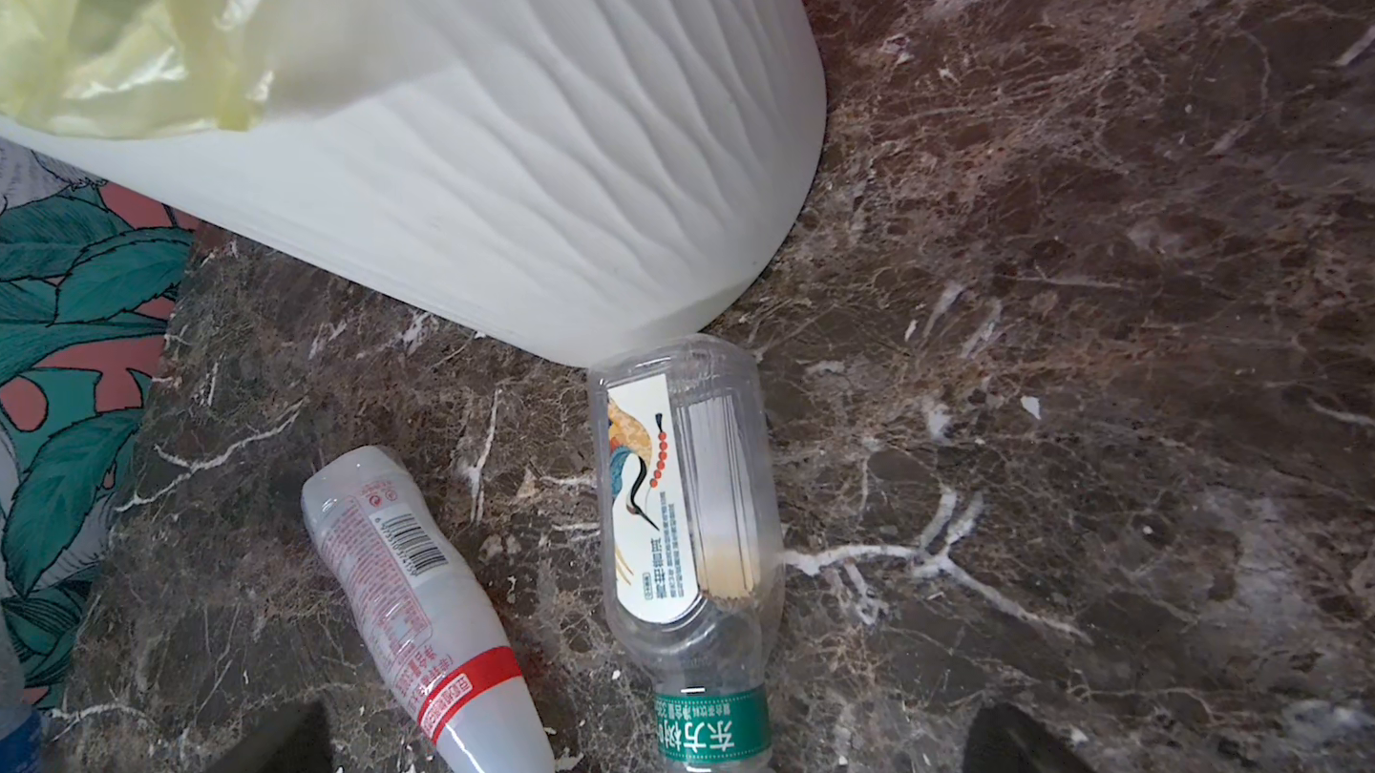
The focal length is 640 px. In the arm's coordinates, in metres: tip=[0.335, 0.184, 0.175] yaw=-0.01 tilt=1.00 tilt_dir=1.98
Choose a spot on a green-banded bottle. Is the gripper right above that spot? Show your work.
Green-banded bottle: at (687, 533)
Spot straight below the gripper: (899, 703)
Error right in the picture ≈ -0.046 m
Error up in the picture ≈ 0.048 m
Picture right, in the arm's axes = (cos(yaw), sin(yaw)) = (cos(-0.01), sin(-0.01)) = (1.000, -0.010)
Picture up, in the arm's axes = (-sin(yaw), cos(yaw)) = (0.010, 1.000)
Move = error right × picture right + error up × picture up = -0.046 × (1.000, -0.010) + 0.048 × (0.010, 1.000) = (-0.046, 0.048) m
Target = tip + move = (0.335, 0.184) + (-0.046, 0.048) = (0.289, 0.232) m
Length of the move = √((-0.046)² + 0.048²) = 0.066 m
Lined up (within 0.02 m)? 0.066 ≥ 0.02, so no
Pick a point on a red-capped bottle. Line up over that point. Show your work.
Red-capped bottle: at (419, 605)
Spot straight below the gripper: (899, 703)
Error right in the picture ≈ -0.186 m
Error up in the picture ≈ 0.032 m
Picture right, in the arm's axes = (cos(yaw), sin(yaw)) = (cos(-0.01), sin(-0.01)) = (1.000, -0.010)
Picture up, in the arm's axes = (-sin(yaw), cos(yaw)) = (0.010, 1.000)
Move = error right × picture right + error up × picture up = -0.186 × (1.000, -0.010) + 0.032 × (0.010, 1.000) = (-0.186, 0.034) m
Target = tip + move = (0.335, 0.184) + (-0.186, 0.034) = (0.149, 0.218) m
Length of the move = √((-0.186)² + 0.034²) = 0.189 m
Lined up before moving (within 0.02 m)? 0.189 ≥ 0.02, so no
